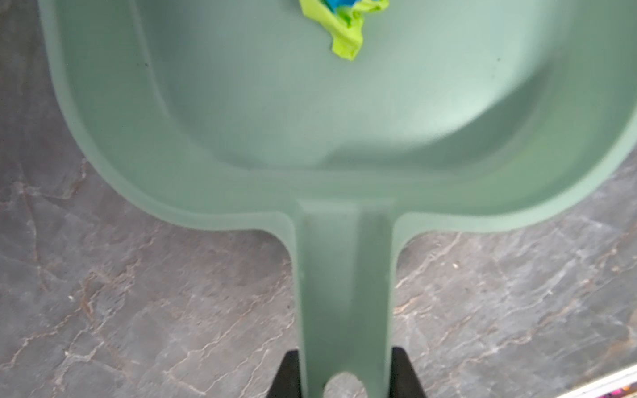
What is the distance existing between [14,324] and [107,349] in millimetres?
42

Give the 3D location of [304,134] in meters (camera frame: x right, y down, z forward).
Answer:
(-0.004, -0.020, 0.102)

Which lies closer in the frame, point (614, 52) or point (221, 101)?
point (614, 52)

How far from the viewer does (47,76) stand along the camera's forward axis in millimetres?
106

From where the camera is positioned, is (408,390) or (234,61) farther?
(234,61)

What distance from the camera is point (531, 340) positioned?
0.12 m

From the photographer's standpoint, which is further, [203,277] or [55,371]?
[55,371]

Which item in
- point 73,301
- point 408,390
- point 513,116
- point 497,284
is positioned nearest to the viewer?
point 408,390

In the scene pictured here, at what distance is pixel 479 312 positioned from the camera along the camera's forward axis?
0.402ft

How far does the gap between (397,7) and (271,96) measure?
46 millimetres

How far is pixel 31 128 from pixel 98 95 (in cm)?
5.3

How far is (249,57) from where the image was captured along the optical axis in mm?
97

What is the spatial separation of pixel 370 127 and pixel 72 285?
14.2 centimetres

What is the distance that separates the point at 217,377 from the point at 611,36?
0.19 metres

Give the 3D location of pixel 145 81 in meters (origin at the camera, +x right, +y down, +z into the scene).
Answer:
(-0.054, -0.035, 0.098)

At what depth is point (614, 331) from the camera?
4.72 inches

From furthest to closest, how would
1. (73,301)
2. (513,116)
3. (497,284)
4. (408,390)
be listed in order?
(73,301) > (497,284) > (513,116) > (408,390)

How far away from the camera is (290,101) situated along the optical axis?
0.328 feet

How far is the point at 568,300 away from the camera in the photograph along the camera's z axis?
117 mm

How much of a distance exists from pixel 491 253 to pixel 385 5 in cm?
9.0

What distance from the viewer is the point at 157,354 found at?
0.488 ft

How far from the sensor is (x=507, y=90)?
9.0cm

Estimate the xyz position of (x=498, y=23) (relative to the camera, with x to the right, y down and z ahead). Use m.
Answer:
(0.054, -0.049, 0.086)
